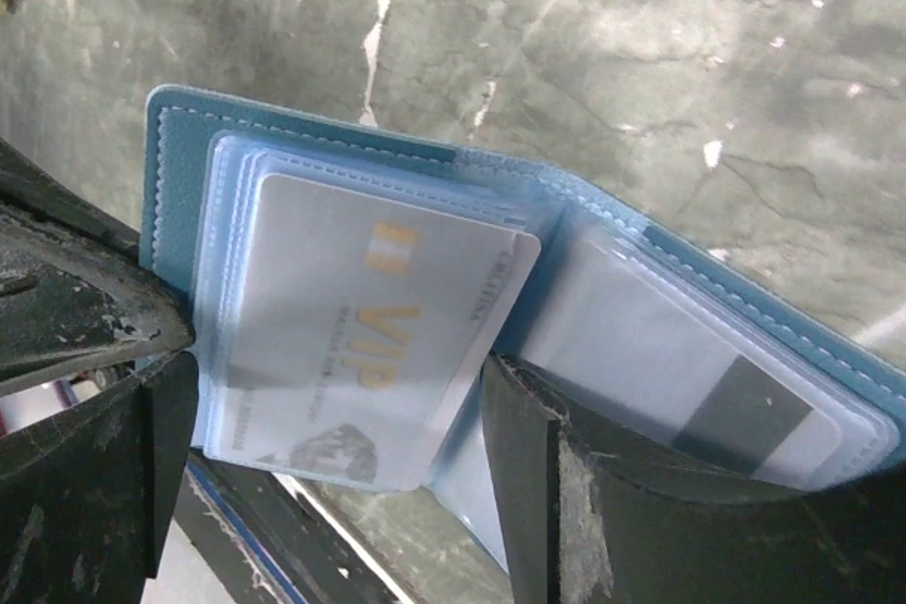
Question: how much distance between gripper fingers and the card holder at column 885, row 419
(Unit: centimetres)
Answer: 9.9 cm.

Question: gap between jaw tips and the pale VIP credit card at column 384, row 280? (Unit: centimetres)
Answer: 3.4 cm.

